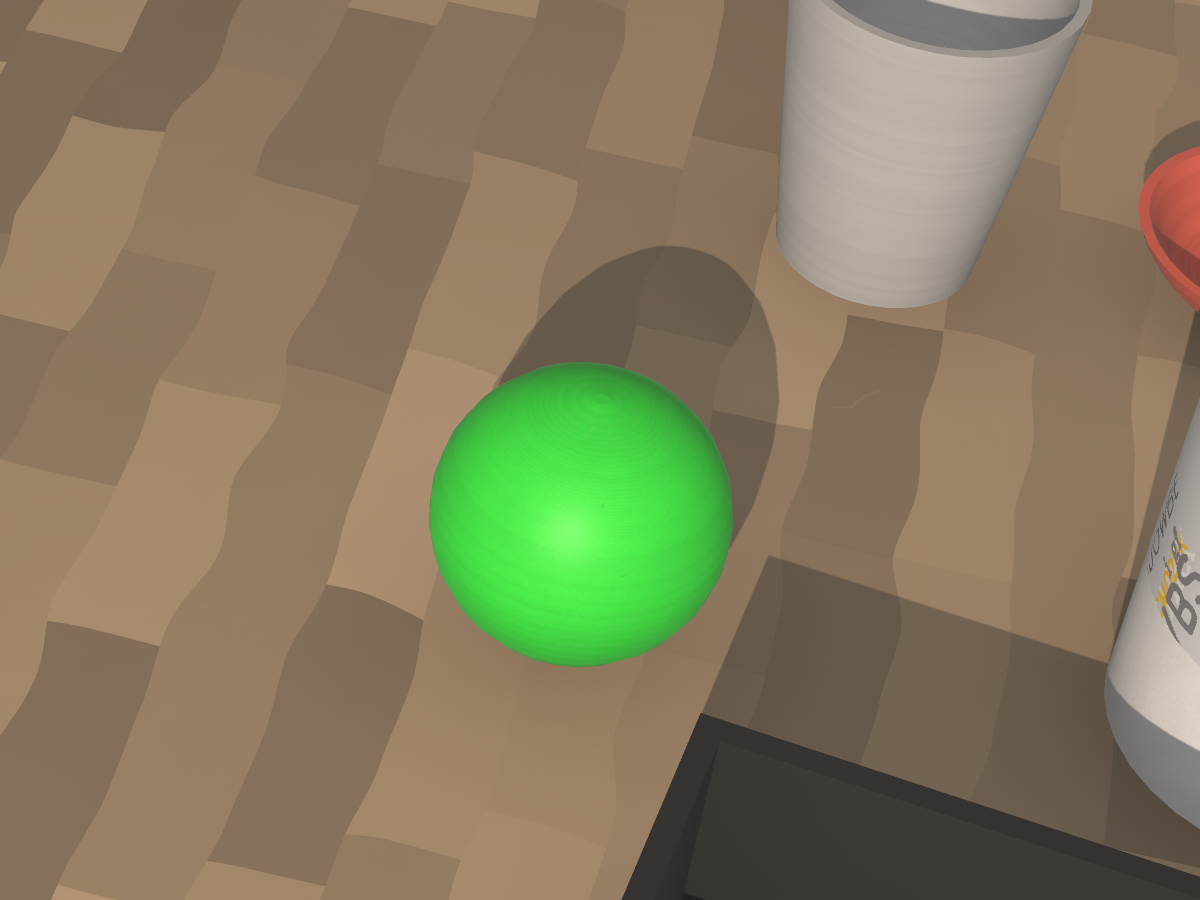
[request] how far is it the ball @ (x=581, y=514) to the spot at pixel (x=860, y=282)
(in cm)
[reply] 17.8
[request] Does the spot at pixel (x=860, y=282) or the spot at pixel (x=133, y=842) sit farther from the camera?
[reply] spot at pixel (x=860, y=282)
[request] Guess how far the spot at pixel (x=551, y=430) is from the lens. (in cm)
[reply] 67.3
